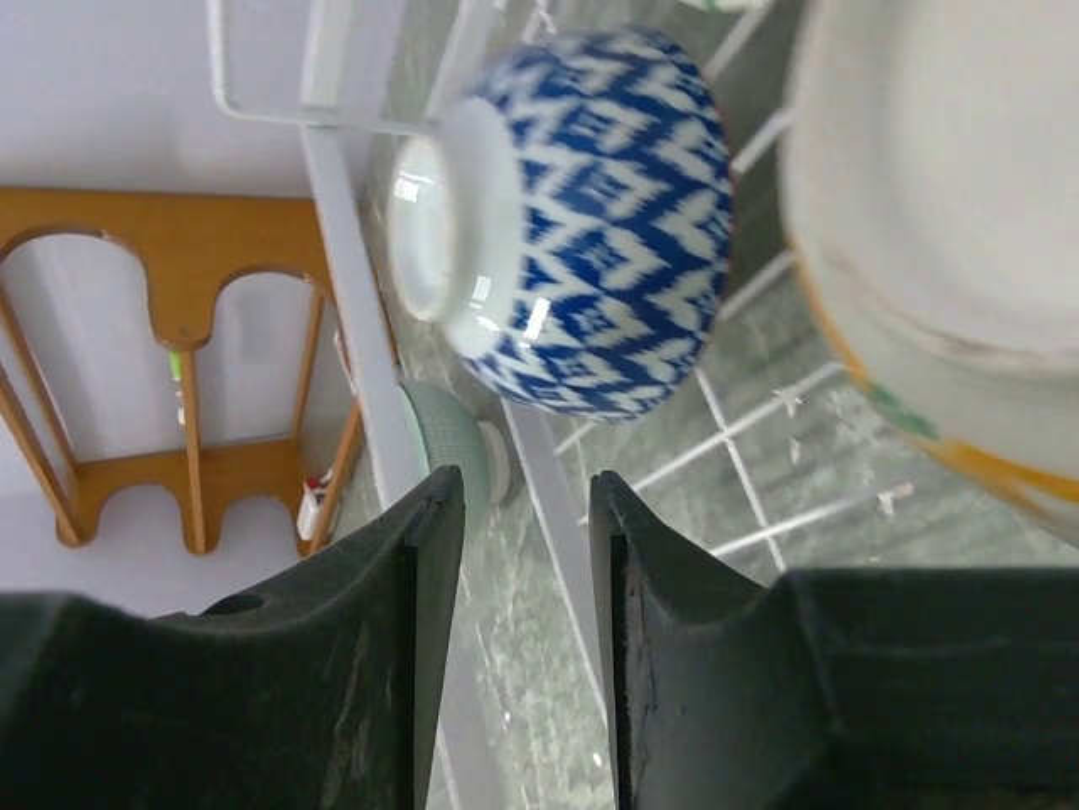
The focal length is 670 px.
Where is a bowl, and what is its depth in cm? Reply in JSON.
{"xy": [560, 211], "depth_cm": 15.1}
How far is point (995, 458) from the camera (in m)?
0.073
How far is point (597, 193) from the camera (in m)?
0.149
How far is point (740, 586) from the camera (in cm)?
8.1
